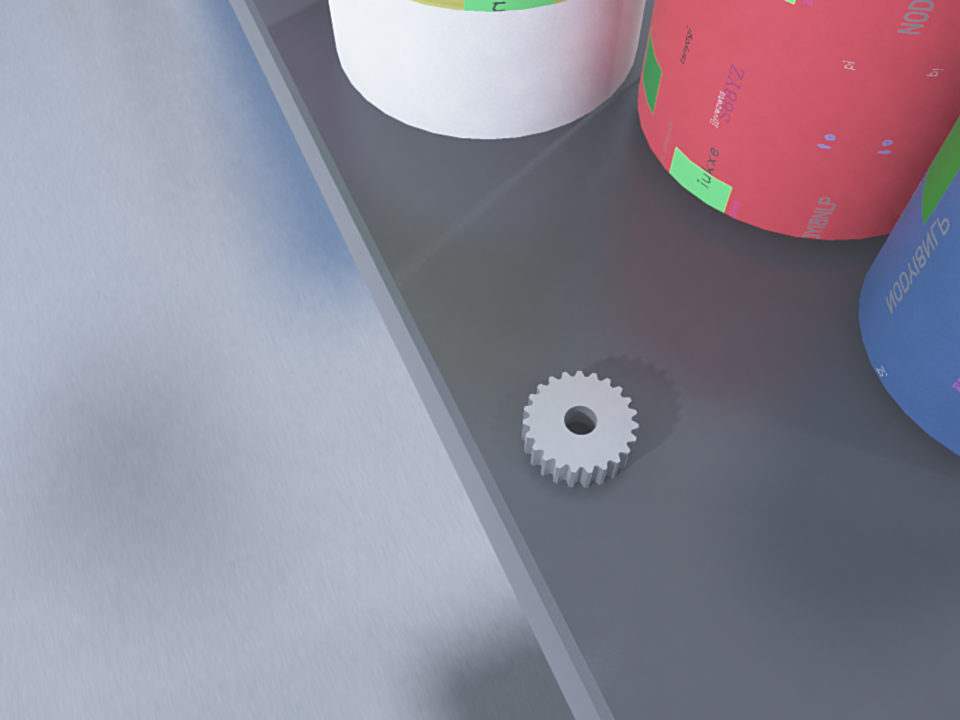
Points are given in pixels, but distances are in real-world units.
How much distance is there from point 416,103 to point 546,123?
0.035m

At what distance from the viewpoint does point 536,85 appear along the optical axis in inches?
9.05

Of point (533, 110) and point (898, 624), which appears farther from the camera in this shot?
point (533, 110)

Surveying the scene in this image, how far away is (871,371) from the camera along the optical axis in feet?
0.671

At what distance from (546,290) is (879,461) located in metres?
0.082

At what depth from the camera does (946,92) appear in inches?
7.06

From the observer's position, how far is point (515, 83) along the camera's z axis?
228mm

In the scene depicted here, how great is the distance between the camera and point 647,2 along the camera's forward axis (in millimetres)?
273

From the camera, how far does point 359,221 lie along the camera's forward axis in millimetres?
229

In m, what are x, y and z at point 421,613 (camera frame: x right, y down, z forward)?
(-0.055, 0.237, 0.851)

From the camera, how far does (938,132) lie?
18.9 centimetres

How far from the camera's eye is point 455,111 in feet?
0.774

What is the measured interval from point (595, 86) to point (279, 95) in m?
0.101

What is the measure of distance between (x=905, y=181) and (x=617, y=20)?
0.080 m

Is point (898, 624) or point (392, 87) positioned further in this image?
point (392, 87)

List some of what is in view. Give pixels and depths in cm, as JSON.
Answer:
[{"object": "gear", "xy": [573, 448], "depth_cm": 18.6}]

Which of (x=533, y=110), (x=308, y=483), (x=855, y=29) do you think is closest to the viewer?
(x=855, y=29)

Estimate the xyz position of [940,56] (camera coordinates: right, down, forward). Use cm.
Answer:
(8.7, -5.7, 17.1)
